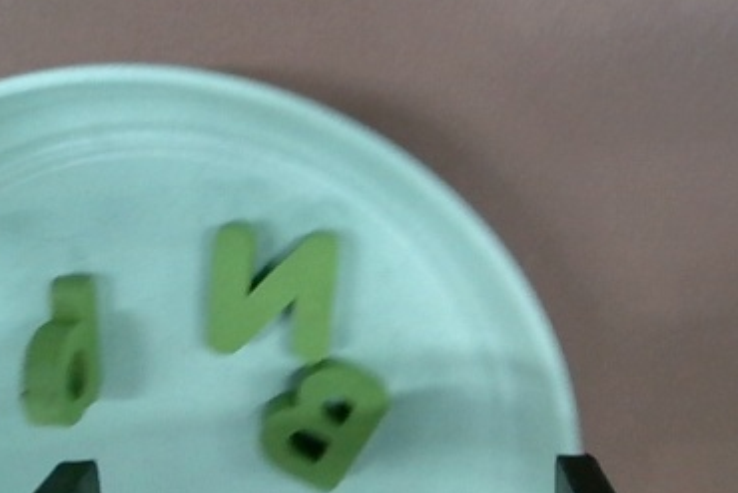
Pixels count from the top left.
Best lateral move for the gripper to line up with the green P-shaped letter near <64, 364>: left.
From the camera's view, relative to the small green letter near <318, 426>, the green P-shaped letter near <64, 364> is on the left.
